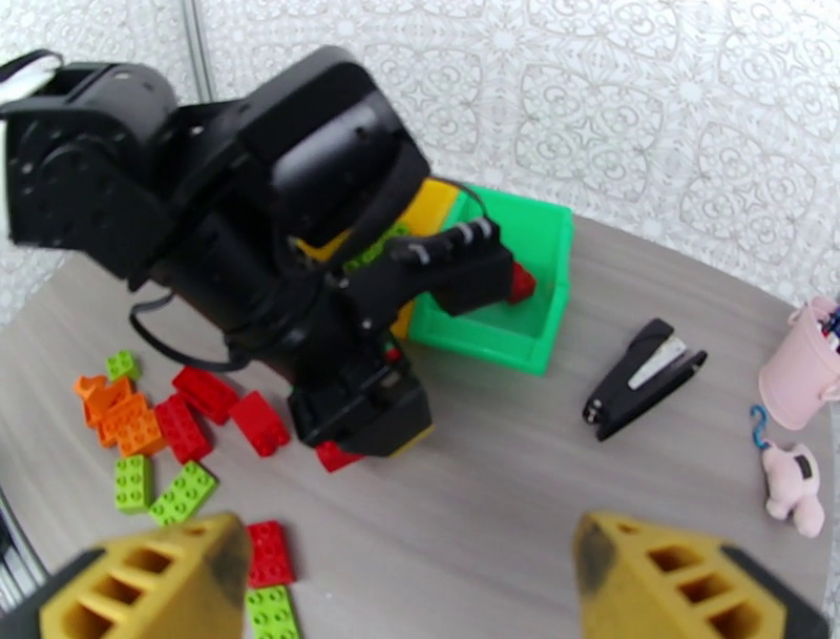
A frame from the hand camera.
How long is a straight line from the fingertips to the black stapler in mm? 347 mm.
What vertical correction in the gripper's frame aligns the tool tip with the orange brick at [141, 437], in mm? 149 mm down.
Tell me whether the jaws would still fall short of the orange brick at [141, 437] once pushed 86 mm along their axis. Yes.
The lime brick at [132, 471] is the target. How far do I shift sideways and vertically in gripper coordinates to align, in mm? 245 mm left; 164 mm down.
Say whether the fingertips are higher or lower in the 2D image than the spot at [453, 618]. Higher.
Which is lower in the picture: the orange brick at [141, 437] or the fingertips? The fingertips.
